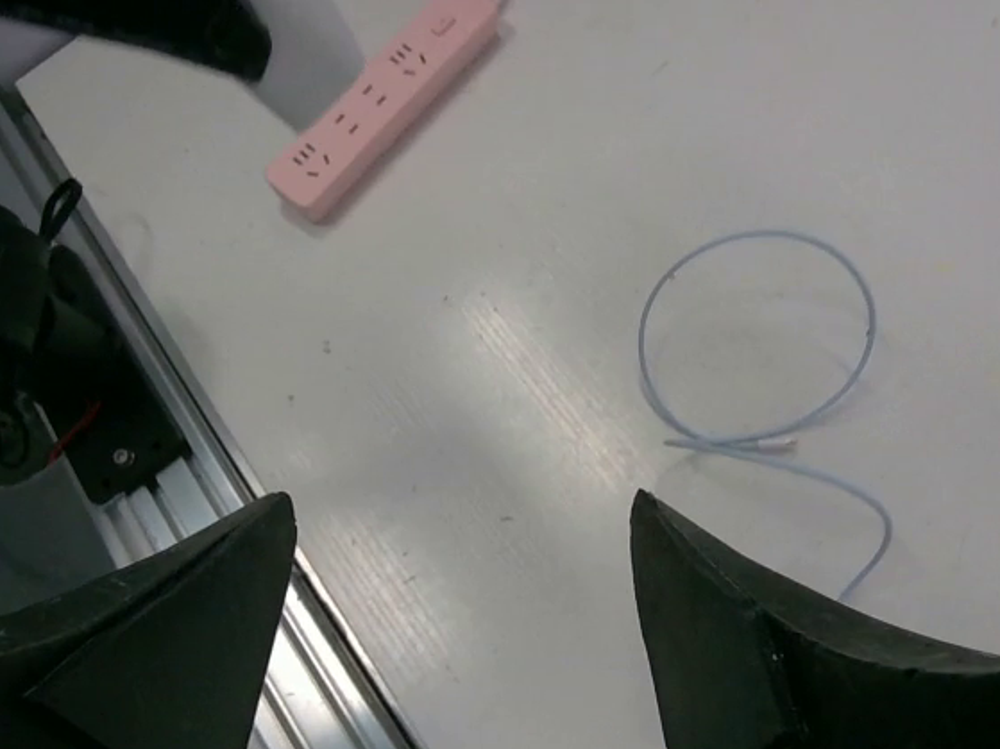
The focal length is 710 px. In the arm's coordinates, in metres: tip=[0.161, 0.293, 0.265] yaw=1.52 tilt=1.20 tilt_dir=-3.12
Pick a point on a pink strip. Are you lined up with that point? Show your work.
Pink strip: at (389, 108)
Going straight down, the gripper lands at: (562, 602)
Error right in the picture: about -0.106 m
Error up in the picture: about 0.324 m
Picture right, in the arm's axes = (cos(yaw), sin(yaw)) = (cos(1.52), sin(1.52)) = (0.051, 0.999)
Picture up, in the arm's axes = (-sin(yaw), cos(yaw)) = (-0.999, 0.051)
Move = error right * picture right + error up * picture up = -0.106 * (0.051, 0.999) + 0.324 * (-0.999, 0.051) = (-0.329, -0.089) m
Goal = tip + move = (0.161, 0.293) + (-0.329, -0.089) = (-0.168, 0.204) m
Distance to move = sqrt((-0.329)^2 + (-0.089)^2) = 0.341 m
Lined up (within 0.02 m)? 0.341 >= 0.02, so no
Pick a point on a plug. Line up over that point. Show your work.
Plug: at (788, 444)
Going straight down, the gripper lands at: (562, 602)
Error right in the picture: about 0.128 m
Error up in the picture: about 0.085 m
Picture right, in the arm's axes = (cos(yaw), sin(yaw)) = (cos(1.52), sin(1.52)) = (0.051, 0.999)
Picture up, in the arm's axes = (-sin(yaw), cos(yaw)) = (-0.999, 0.051)
Move = error right * picture right + error up * picture up = 0.128 * (0.051, 0.999) + 0.085 * (-0.999, 0.051) = (-0.078, 0.132) m
Goal = tip + move = (0.161, 0.293) + (-0.078, 0.132) = (0.083, 0.425) m
Distance to move = sqrt((-0.078)^2 + 0.132^2) = 0.153 m
Lined up before the move (within 0.02 m)? 0.153 >= 0.02, so no
